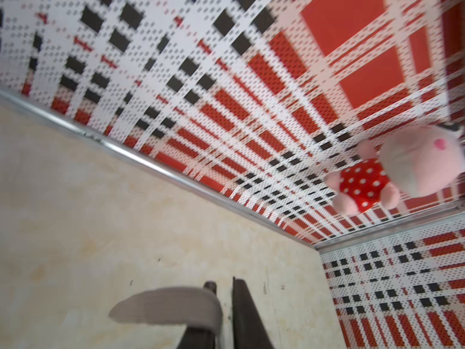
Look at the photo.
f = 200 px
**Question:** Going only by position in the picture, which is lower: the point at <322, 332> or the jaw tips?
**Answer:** In the picture, the point at <322, 332> appears lower than the jaw tips.

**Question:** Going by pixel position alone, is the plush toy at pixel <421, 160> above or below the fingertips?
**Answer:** The plush toy at pixel <421, 160> appears above the fingertips in the image.

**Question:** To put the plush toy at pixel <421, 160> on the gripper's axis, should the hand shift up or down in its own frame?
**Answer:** Shift down.

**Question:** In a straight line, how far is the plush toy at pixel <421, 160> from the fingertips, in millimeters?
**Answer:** 356 millimeters away.

